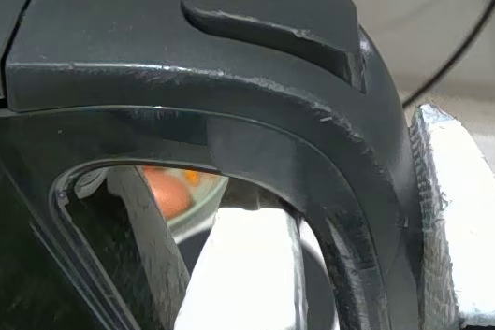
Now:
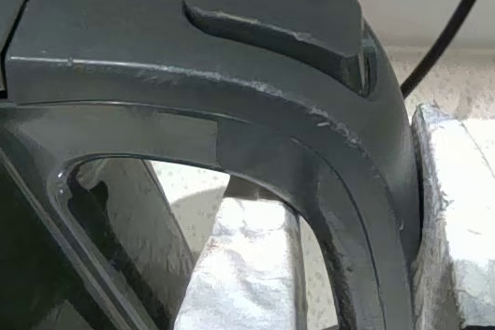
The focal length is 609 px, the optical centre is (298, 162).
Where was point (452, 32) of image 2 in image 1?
[447, 76]
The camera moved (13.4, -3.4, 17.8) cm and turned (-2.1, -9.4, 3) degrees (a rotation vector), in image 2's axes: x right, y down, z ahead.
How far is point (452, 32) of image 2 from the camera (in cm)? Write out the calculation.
In image 1: (447, 76)
Lens distortion: small
Without the rotation = (447, 76) rotated by (2.1, 9.4, -3) degrees = (554, 37)
Disparity in x = 554 - 452 = 102 px
Pixels from centre = 554 - 298 = 256 px
Depth = (focal length * move right - pixels from centre * move ahead) / disparity = (609 * 13.4 - 256 * 17.8) / 102 = (8160.6 - 4556.8) / 102 = 3603.8 / 102 = 35.3 cm
